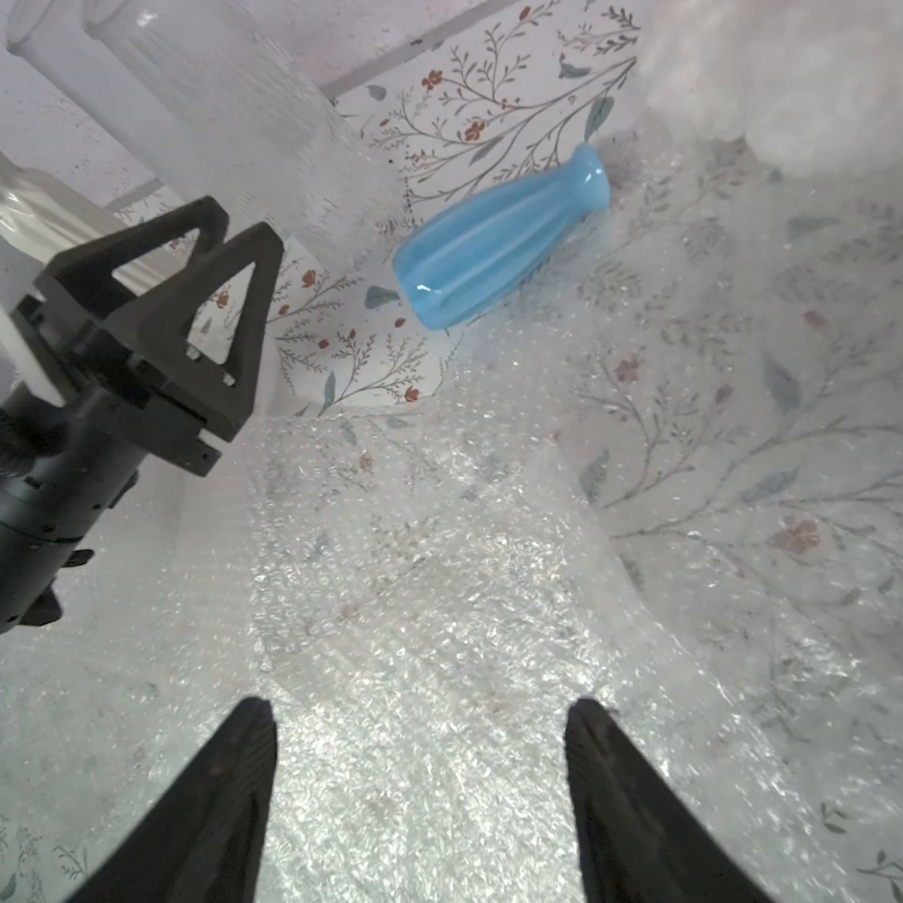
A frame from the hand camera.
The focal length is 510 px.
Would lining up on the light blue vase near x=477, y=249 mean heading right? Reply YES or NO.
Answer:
YES
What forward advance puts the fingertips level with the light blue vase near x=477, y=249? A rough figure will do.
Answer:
0.24 meters
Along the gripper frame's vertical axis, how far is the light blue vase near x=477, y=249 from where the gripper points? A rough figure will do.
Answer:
0.05 meters up
